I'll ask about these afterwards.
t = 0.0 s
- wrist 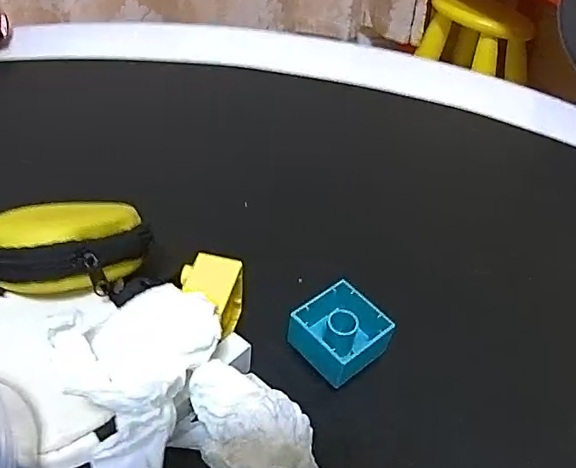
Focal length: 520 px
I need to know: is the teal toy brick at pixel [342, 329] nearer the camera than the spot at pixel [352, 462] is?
No
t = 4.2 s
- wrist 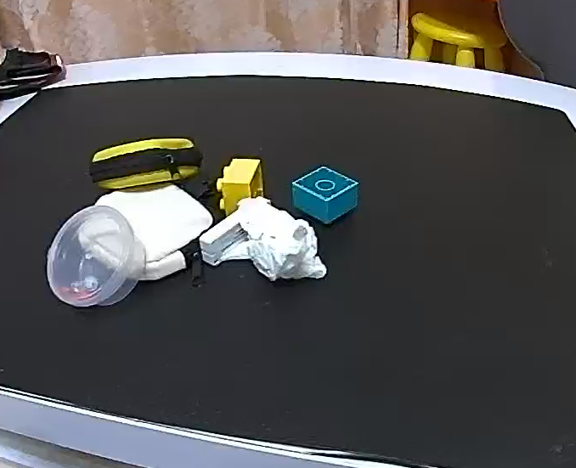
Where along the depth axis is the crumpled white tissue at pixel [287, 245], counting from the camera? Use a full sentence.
The camera depth at the crumpled white tissue at pixel [287, 245] is 28.1 cm.
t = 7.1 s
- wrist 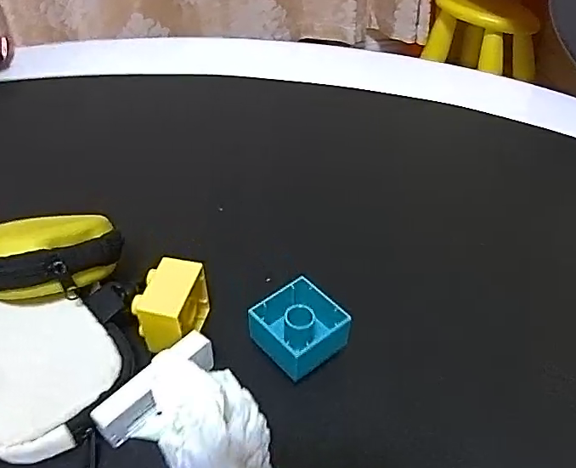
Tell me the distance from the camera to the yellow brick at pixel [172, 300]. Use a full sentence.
The yellow brick at pixel [172, 300] has a depth from the camera of 21.1 cm.
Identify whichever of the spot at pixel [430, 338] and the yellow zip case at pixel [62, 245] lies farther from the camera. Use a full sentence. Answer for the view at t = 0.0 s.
Checking the spot at pixel [430, 338] against the yellow zip case at pixel [62, 245], the farther from the camera turns out to be the spot at pixel [430, 338].
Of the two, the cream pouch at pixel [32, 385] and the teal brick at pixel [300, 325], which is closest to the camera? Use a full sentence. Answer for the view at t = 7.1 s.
The nearer to the camera, of the cream pouch at pixel [32, 385] and the teal brick at pixel [300, 325], is the cream pouch.
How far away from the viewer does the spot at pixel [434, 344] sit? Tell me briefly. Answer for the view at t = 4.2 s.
The depth of the spot at pixel [434, 344] is 26.7 cm.
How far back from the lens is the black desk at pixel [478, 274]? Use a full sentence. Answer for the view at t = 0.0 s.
The estimated depth of the black desk at pixel [478, 274] from the camera is 27.2 cm.
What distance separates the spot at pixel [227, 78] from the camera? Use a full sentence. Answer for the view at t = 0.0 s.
The spot at pixel [227, 78] is at a depth of 41.3 cm.
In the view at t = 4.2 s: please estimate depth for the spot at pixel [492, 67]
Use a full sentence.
The distance from the camera to the spot at pixel [492, 67] is 147.5 cm.
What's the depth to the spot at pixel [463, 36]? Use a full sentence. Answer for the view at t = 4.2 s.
Relative to the camera, the spot at pixel [463, 36] sits at a depth of 137.0 cm.
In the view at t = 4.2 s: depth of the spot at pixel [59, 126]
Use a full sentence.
The camera is separated from the spot at pixel [59, 126] by 52.0 cm.
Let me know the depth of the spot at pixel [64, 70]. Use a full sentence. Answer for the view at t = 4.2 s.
The spot at pixel [64, 70] appears at a camera distance of 66.7 cm.
